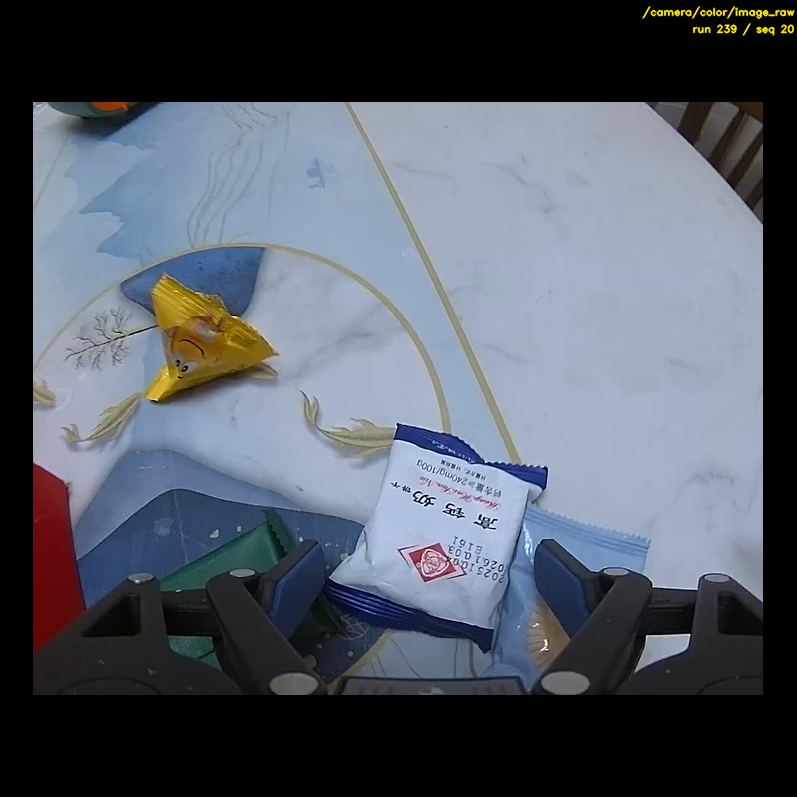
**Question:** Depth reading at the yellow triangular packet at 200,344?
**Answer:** Approximately 7.1 inches.

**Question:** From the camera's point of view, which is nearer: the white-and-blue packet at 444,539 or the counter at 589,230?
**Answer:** The white-and-blue packet is in front.

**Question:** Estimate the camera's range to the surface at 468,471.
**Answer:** It's roughly 6.7 inches from the lens.

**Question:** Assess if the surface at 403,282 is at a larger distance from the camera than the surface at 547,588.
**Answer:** yes

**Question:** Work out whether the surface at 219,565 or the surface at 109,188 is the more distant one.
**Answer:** I'd go with the surface at 109,188.

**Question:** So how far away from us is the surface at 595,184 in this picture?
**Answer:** Roughly 11.1 inches from the viewpoint.

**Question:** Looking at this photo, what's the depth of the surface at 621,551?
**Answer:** About 6.5 inches.

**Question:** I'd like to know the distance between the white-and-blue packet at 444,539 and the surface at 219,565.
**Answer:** That's roughly 3.3 inches.

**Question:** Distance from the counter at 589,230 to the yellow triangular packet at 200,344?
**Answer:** About 9.0 inches.

